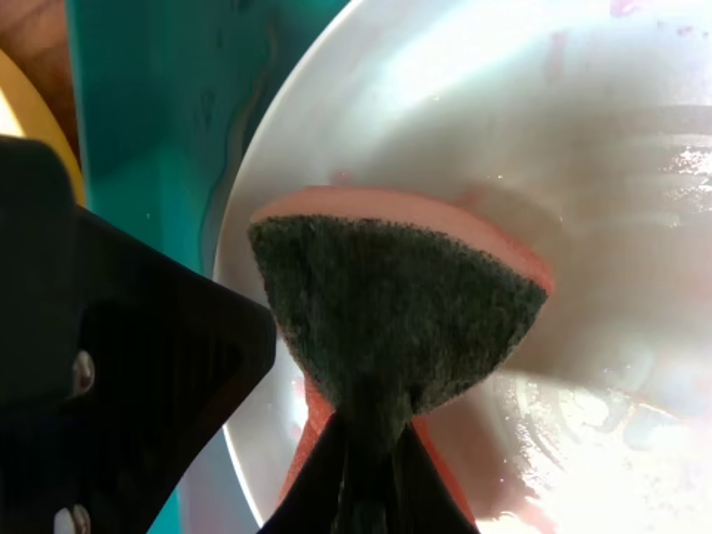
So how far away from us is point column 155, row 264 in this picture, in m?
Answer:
About 0.084 m.
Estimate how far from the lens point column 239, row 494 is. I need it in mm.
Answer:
About 162 mm.
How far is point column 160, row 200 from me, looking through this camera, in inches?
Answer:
About 5.8 in.
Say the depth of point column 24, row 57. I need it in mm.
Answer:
About 164 mm.
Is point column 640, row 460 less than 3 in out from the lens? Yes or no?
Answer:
No.
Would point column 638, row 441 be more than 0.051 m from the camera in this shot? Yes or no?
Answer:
Yes.
